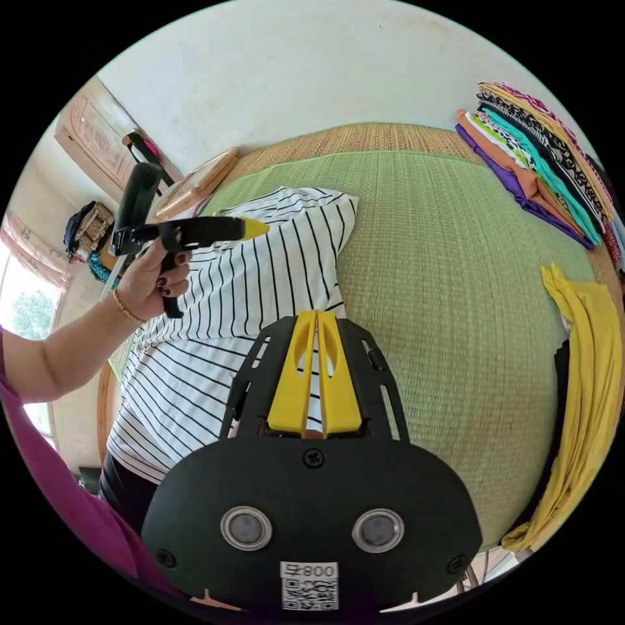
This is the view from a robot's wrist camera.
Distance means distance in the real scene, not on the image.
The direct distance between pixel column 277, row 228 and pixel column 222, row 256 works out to 0.125m.
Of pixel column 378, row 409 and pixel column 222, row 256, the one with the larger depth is pixel column 222, row 256.
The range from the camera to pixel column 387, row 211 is 0.262m.
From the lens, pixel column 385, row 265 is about 0.231m away.
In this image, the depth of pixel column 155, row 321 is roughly 0.357m.
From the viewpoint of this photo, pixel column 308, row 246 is 0.276m away.
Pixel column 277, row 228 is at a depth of 0.306m.
